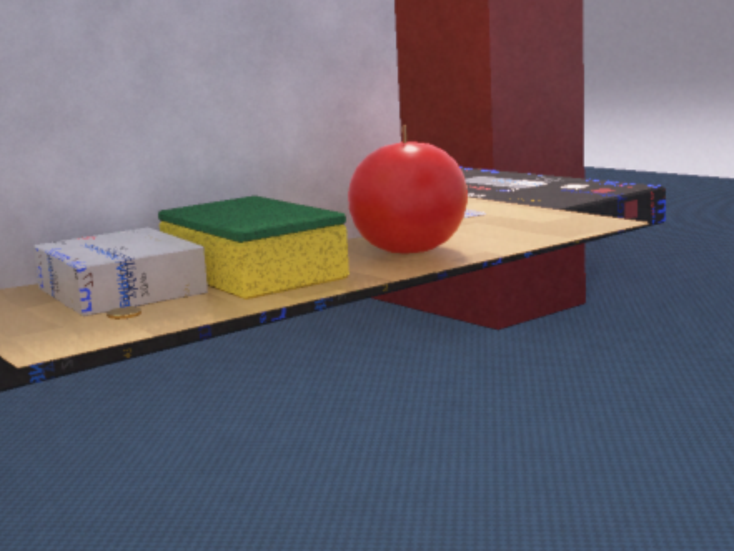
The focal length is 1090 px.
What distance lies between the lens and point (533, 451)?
7.433 ft

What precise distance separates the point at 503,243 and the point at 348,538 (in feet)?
4.384

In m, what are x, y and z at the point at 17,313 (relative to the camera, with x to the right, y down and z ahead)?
(-0.189, 0.021, 0.579)

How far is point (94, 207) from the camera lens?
0.655m

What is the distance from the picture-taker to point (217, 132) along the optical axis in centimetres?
67.8

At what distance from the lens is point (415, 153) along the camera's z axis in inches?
25.40

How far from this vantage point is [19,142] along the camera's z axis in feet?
2.065

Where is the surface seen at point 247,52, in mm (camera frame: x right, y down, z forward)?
(-75, -139, 677)

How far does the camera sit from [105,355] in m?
0.577

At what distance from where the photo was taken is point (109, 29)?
639 millimetres

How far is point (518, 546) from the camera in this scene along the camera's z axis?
186.8cm

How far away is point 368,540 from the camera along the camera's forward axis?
1915 millimetres

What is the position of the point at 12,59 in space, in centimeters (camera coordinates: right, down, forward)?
(-20.4, -12.5, 61.9)
